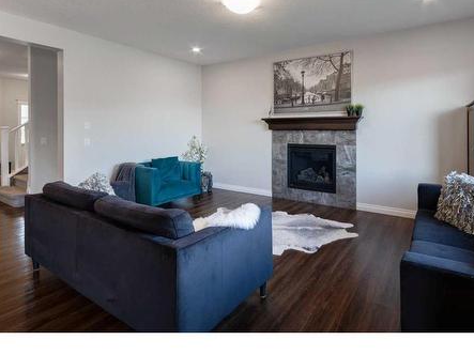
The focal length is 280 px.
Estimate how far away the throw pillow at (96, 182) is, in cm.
285.4
